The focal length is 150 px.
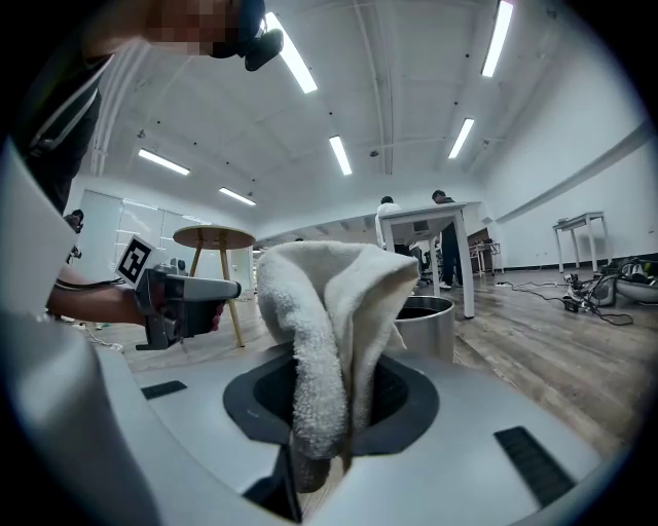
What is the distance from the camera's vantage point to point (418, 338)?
0.659 feet

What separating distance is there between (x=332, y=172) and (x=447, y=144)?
3380mm

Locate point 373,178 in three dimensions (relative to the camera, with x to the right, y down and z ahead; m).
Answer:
(1.325, -2.742, 4.460)

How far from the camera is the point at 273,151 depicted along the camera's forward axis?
341.1cm

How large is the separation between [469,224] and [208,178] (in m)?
8.70

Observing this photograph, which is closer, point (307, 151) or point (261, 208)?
point (307, 151)

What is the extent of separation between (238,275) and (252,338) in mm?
5414

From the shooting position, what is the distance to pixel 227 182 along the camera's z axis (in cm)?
404.3

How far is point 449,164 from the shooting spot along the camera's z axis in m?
3.52

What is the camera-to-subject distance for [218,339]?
89.1 cm

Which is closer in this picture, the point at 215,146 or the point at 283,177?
the point at 215,146

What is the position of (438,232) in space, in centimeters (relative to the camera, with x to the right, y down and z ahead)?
(102.2, -30.8, 130.5)

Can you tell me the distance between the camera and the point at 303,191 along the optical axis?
5.14 meters

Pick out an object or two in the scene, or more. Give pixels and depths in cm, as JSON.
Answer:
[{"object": "bin", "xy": [424, 317], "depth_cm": 20.4}]

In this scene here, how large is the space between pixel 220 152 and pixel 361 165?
3.94 metres

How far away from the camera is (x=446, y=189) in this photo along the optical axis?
147.96 inches

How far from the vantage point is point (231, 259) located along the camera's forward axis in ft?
17.35

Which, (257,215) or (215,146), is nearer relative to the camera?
(215,146)
